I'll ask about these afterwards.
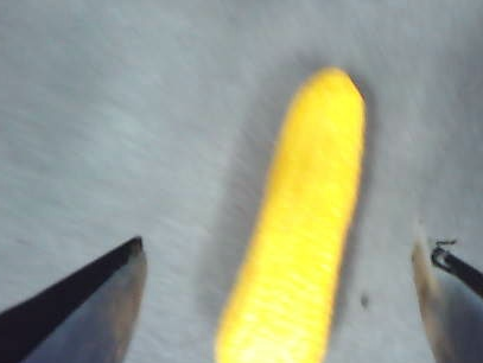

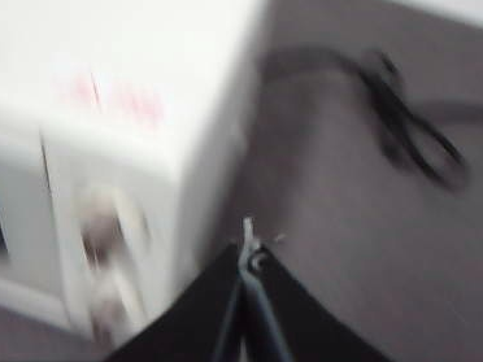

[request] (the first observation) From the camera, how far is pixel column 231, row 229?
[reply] 24.5 cm
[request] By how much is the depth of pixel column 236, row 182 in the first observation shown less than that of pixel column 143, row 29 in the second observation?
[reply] 4.9 cm
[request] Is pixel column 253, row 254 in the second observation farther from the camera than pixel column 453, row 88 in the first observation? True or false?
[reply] false
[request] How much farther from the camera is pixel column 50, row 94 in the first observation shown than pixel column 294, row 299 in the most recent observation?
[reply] 15.1 cm
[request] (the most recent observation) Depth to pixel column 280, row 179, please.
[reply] 52.1 cm
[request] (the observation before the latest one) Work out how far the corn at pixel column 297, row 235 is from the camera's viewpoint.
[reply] 20.7 cm
